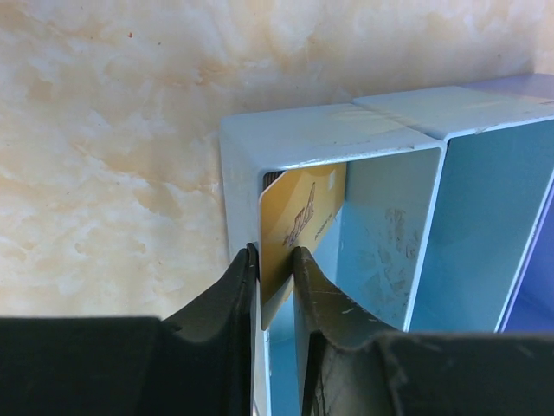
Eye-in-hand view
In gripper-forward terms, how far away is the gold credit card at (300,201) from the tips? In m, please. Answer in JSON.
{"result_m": 0.016}
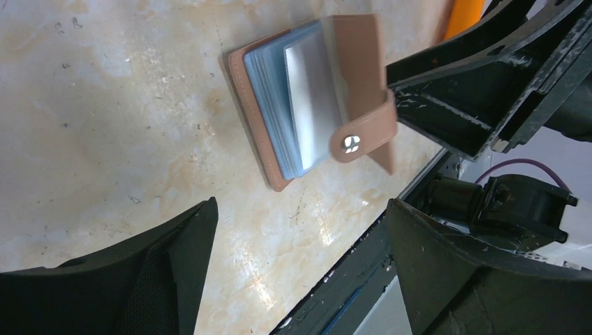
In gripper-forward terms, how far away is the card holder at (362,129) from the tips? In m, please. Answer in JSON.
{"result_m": 0.036}
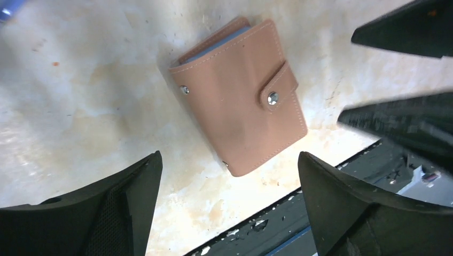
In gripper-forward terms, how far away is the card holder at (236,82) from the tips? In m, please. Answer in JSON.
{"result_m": 0.046}
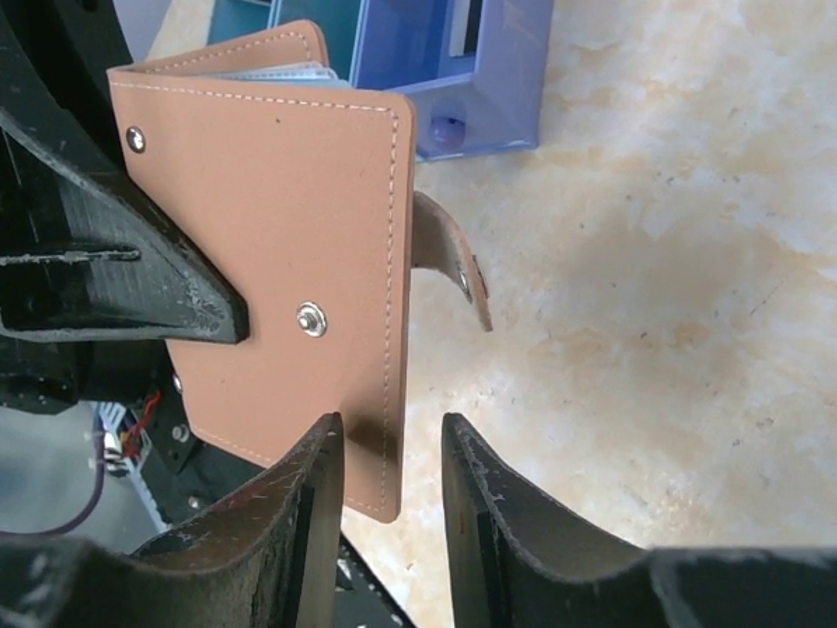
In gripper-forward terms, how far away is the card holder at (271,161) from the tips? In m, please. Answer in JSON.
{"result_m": 0.035}
